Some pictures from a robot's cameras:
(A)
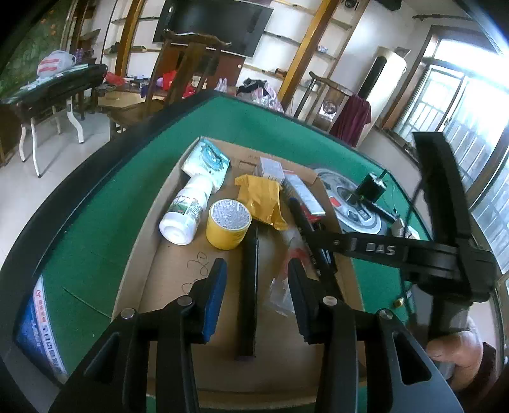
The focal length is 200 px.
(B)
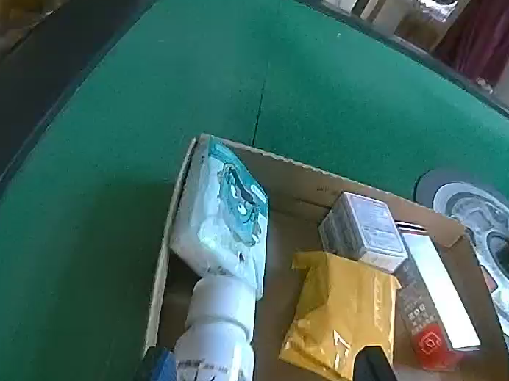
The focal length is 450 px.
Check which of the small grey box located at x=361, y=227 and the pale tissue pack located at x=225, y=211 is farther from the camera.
The small grey box.

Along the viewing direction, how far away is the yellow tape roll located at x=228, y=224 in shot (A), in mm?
About 163 millimetres.

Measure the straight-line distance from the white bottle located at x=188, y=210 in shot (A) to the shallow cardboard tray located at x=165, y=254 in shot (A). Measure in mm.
About 45 millimetres.

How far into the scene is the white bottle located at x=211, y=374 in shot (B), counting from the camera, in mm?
About 159 millimetres.

